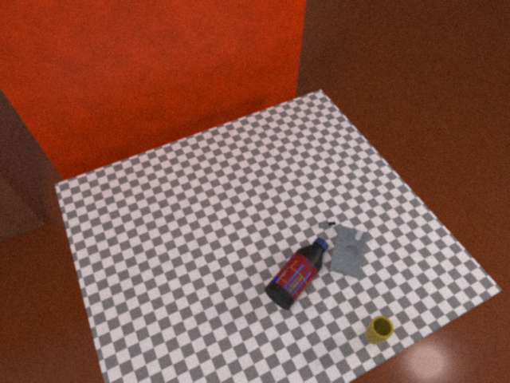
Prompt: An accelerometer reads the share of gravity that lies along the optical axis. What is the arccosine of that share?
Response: ~35°

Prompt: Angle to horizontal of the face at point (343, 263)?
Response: ~0°

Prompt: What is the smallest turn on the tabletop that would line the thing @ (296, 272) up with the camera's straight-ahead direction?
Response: ~40°

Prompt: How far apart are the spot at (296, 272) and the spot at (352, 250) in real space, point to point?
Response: ~15.1 centimetres

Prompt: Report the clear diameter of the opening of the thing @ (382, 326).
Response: ~2.9 centimetres

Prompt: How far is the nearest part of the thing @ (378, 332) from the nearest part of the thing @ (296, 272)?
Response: ~12.3 centimetres

